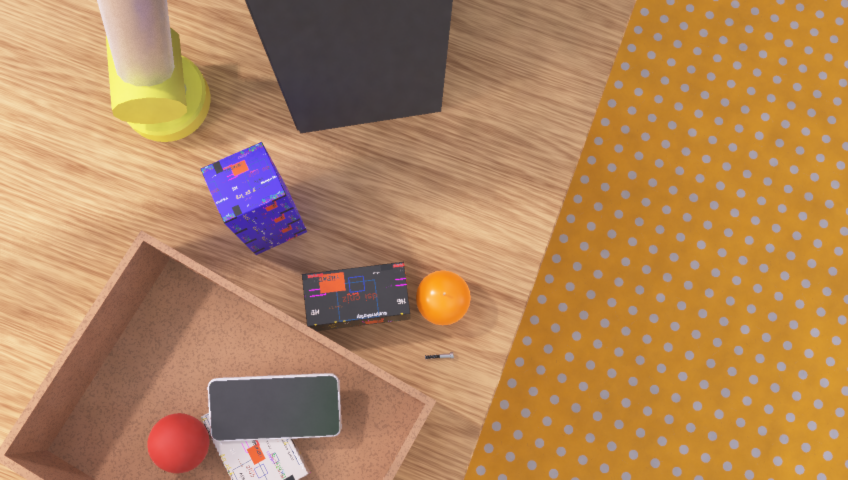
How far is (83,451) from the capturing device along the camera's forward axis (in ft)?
3.51

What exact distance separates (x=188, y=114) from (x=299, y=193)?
17.8 cm

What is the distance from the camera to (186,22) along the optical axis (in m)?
1.19

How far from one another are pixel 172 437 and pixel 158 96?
406mm

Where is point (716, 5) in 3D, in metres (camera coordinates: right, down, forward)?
(0.654, -0.525, 1.915)

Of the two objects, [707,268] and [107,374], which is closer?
[107,374]

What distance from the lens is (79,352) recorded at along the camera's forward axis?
3.292ft

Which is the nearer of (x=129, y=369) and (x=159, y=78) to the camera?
(x=159, y=78)

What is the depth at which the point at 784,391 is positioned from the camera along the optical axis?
5.740 ft

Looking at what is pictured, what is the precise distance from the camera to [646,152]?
1845mm

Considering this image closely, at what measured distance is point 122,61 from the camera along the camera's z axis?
967mm

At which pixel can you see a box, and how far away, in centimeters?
(356, 296), 104.8 centimeters

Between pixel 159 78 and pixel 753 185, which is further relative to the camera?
pixel 753 185

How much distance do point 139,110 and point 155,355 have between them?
310 millimetres

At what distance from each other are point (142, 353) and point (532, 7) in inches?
27.75

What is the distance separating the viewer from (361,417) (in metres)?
1.08

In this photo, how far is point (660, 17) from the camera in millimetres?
1907

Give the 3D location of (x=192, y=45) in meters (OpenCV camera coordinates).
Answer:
(-0.320, -0.269, 1.182)
